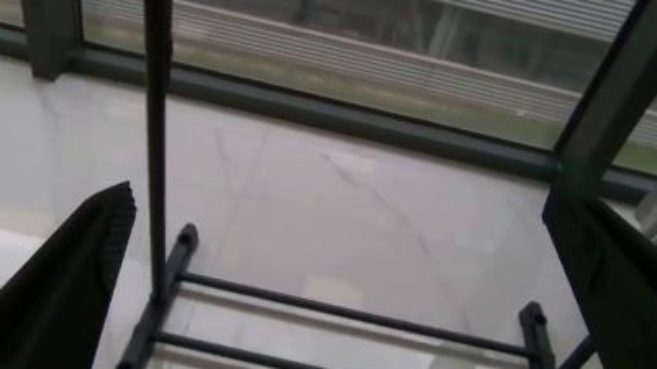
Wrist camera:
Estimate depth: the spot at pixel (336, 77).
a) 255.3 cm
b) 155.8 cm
b) 155.8 cm
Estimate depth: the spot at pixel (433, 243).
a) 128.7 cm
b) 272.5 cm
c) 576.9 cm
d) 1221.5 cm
a) 128.7 cm
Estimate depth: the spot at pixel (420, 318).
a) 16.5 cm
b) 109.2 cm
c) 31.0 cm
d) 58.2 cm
b) 109.2 cm
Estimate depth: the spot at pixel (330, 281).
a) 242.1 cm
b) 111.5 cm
b) 111.5 cm
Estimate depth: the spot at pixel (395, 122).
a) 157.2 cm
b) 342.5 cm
a) 157.2 cm
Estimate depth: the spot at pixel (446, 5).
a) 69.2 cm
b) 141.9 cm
b) 141.9 cm
